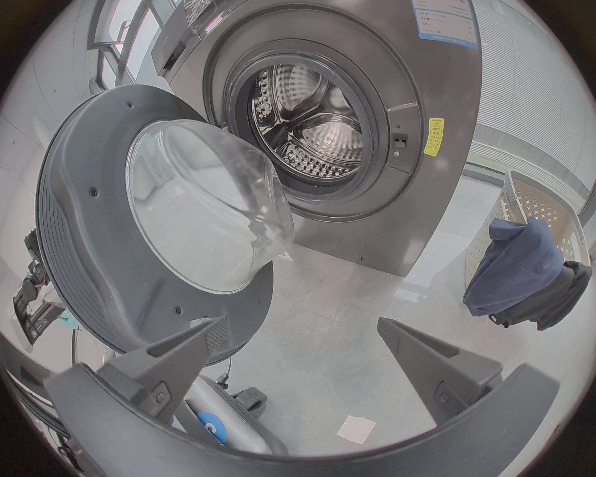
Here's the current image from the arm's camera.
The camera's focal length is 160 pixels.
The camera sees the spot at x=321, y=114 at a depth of 18.3 inches.
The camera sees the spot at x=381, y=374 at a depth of 14.1 inches.
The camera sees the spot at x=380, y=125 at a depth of 6.9 inches.
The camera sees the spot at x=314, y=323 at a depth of 20.4 inches.
